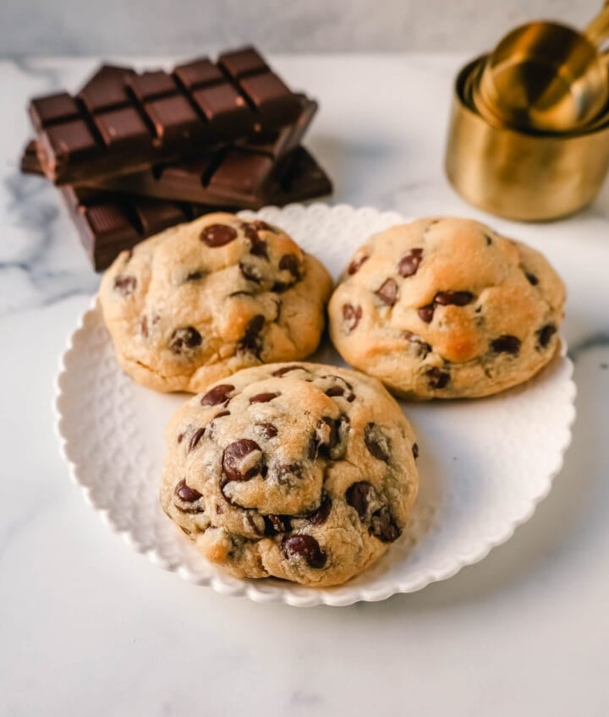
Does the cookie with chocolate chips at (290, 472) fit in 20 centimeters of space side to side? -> yes
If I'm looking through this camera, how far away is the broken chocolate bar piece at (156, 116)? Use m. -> Depth: 0.557 meters.
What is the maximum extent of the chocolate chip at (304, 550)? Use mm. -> It comes to about 16 millimeters.
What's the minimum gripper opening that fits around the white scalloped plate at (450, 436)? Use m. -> That'd be about 0.188 meters.
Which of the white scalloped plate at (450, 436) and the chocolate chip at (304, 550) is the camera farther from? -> The white scalloped plate, it's more distant.
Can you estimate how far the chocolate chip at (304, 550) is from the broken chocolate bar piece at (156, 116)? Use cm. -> Just about 24.9 centimeters.
